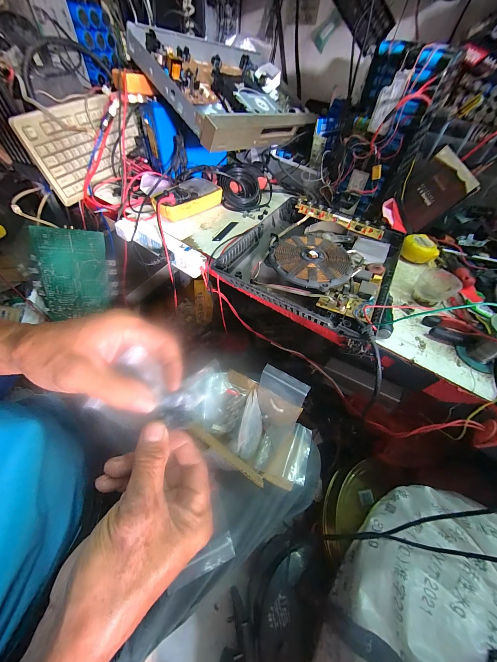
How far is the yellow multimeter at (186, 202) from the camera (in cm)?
56.1
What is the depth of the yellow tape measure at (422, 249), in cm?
50.8
